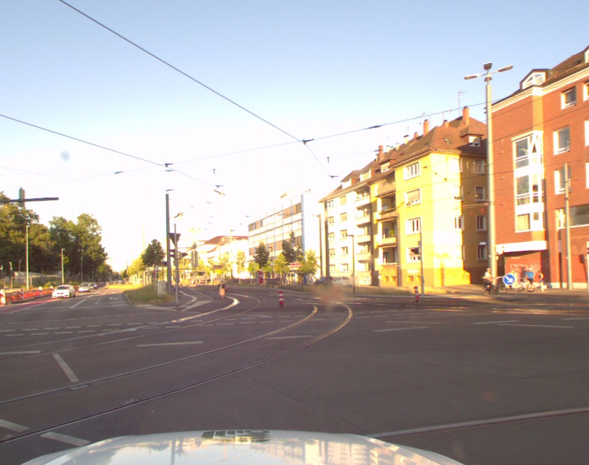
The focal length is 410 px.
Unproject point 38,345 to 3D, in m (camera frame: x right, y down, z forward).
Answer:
(-6.30, 2.71, 9.12)

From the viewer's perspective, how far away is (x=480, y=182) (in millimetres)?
51787

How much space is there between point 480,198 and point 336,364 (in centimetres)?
4900

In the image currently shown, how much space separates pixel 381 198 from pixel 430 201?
1293cm

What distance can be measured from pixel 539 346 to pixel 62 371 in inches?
341

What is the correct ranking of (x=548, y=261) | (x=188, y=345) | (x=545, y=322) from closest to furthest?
(x=188, y=345) → (x=545, y=322) → (x=548, y=261)

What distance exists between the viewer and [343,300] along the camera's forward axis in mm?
23705

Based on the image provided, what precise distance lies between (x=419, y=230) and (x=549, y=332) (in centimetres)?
4173

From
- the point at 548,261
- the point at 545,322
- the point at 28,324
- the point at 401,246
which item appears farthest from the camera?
the point at 401,246

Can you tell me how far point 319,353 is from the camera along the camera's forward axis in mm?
7933

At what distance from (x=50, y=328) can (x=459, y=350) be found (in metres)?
12.3

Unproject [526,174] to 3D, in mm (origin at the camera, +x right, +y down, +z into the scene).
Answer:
(19899, -4781, 41045)

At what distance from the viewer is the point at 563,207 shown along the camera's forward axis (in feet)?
125

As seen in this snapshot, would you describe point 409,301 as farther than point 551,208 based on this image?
No

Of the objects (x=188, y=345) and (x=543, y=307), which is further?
(x=543, y=307)

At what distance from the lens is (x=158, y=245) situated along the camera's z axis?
39.9m

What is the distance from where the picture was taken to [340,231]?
236 feet

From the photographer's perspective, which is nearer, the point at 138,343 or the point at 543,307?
the point at 138,343

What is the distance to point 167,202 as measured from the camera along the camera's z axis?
1293 inches

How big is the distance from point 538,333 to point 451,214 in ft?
136

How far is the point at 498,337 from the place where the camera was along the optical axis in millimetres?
9523

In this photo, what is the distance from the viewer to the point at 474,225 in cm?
5091

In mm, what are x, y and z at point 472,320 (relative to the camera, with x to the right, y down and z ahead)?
(4954, 2552, 12692)
